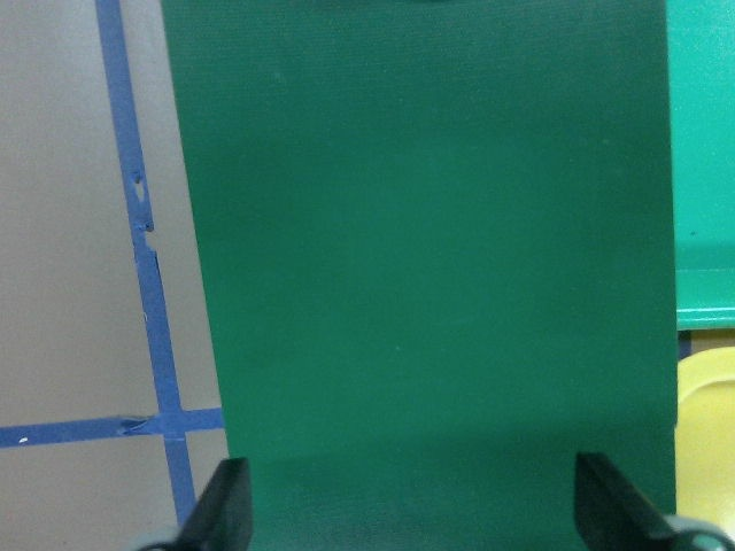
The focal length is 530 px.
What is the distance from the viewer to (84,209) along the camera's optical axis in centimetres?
23.2

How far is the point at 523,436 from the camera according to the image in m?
0.177

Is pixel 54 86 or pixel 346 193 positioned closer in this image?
pixel 346 193

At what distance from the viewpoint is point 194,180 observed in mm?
161

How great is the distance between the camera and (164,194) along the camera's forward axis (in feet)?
0.761

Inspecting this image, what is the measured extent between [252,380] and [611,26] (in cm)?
15.5

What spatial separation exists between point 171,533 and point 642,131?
25.9 cm

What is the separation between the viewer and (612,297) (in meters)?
0.171

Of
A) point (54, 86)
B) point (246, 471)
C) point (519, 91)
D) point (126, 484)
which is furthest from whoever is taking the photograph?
point (126, 484)

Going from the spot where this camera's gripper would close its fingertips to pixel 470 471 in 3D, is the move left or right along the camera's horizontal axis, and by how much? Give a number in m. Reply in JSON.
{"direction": "right", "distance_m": 0.022}

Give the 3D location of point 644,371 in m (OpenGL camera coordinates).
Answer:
(0.090, -0.031, -0.175)

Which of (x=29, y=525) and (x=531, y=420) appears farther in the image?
(x=29, y=525)

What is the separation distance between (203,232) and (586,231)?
0.390ft

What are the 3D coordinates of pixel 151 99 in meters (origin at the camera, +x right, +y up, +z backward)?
(-0.093, 0.075, -0.227)

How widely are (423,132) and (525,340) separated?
7.4 centimetres

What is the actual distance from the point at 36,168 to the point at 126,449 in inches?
5.18

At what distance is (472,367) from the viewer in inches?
6.82

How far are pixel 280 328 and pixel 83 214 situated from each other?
123mm

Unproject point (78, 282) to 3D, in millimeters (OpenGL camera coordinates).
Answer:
(-129, -3, -236)

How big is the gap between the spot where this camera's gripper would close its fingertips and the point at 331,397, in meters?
0.033

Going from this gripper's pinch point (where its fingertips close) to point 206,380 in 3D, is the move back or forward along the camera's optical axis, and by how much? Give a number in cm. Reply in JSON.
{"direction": "forward", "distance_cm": 8.3}

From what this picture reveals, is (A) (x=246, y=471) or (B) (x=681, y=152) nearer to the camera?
(A) (x=246, y=471)

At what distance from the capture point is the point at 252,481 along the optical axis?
175 millimetres

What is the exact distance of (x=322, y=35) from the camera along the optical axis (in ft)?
0.520

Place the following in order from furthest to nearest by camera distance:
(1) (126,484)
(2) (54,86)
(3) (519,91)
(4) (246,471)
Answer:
(1) (126,484) → (2) (54,86) → (3) (519,91) → (4) (246,471)

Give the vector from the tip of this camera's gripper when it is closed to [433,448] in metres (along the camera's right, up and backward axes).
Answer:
(0.009, 0.001, -0.016)

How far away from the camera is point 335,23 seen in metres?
0.158
